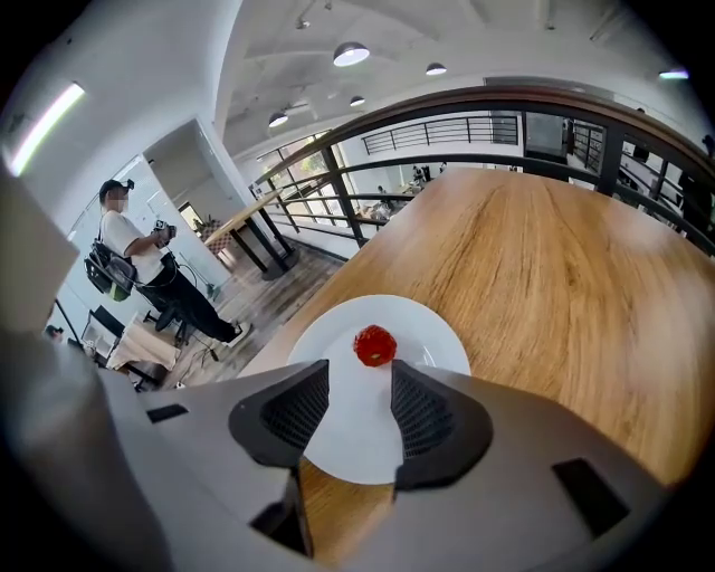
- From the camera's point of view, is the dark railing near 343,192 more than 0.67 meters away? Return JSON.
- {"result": true}
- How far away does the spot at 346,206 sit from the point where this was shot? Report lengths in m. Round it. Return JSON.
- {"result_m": 1.1}
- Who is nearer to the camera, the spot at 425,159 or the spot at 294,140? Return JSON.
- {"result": "spot at 425,159"}
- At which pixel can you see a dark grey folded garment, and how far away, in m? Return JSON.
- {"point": null, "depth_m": null}
